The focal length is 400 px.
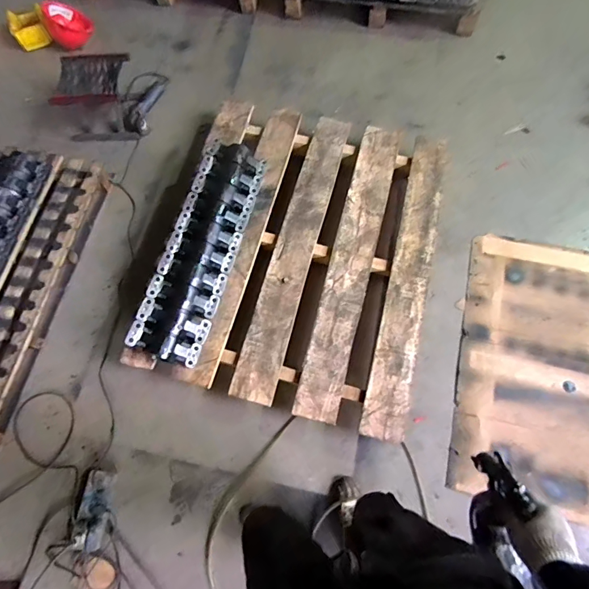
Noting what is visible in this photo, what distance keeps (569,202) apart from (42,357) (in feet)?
6.703

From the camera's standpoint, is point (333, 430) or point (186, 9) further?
point (186, 9)

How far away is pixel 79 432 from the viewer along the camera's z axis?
1419mm

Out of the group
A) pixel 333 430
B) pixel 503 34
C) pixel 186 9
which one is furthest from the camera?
pixel 186 9

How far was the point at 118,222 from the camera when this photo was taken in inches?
63.54

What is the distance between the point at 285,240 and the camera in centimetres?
144.4

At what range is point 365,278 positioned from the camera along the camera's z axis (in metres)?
1.401

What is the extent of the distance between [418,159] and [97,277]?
131.4cm

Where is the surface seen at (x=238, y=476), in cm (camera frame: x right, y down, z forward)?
(-19.1, 61.7, 134.0)

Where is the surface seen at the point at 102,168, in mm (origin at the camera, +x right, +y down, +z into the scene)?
(-798, -522, 1645)

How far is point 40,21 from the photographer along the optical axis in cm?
186.7

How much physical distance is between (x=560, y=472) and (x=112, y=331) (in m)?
1.617

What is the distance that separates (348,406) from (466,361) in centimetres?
43.5

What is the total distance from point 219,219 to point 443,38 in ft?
4.010

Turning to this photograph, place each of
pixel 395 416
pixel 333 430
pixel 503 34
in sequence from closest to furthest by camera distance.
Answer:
1. pixel 395 416
2. pixel 333 430
3. pixel 503 34

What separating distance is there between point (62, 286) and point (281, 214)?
0.878 metres

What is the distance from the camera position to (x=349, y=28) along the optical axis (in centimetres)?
180.1

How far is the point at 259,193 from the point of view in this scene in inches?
58.27

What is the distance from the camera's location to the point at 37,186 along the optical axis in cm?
152.3

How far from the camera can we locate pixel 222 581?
49.03 inches

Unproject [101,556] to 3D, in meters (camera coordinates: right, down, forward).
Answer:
(-0.617, 0.840, 1.268)

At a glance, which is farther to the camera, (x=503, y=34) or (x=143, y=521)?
(x=503, y=34)
